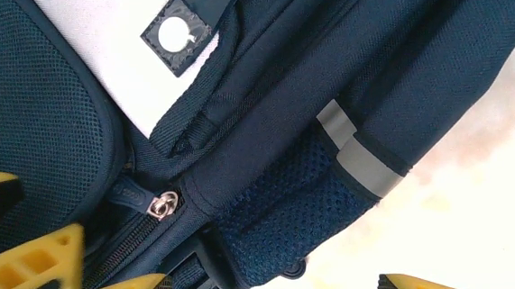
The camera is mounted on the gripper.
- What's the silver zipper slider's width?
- approx. 1.0 cm
